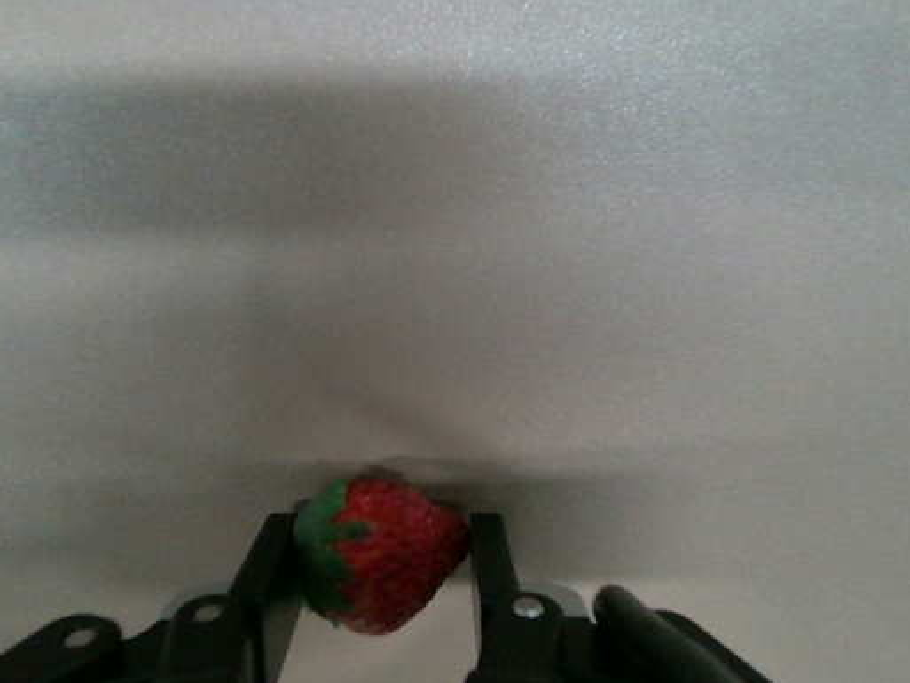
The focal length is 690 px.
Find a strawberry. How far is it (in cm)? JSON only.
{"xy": [378, 547], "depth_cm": 14.0}
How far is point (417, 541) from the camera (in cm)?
14.3
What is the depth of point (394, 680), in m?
0.169
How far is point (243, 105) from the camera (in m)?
0.134
